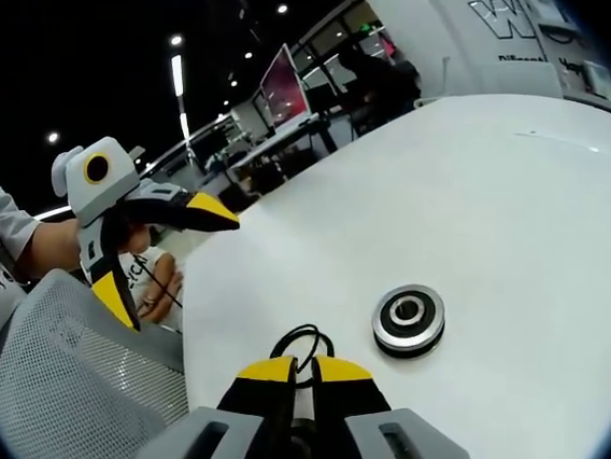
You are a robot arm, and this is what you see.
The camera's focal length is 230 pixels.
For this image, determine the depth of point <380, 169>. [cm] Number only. 34.5
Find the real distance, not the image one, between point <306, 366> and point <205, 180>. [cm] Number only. 405.0
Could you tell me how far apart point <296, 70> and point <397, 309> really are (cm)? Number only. 61.1
